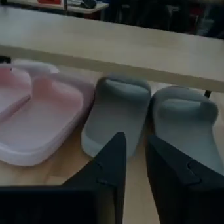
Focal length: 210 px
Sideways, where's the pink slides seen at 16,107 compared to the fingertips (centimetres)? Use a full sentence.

Centering the tool tip on the pink slides seen at 16,107 calls for a sideways translation of 17.0 cm to the left.

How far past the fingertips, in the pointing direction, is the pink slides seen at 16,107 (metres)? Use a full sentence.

Measured along the approach axis, the fingertips are short of the pink slides seen at 16,107 by 0.217 m.

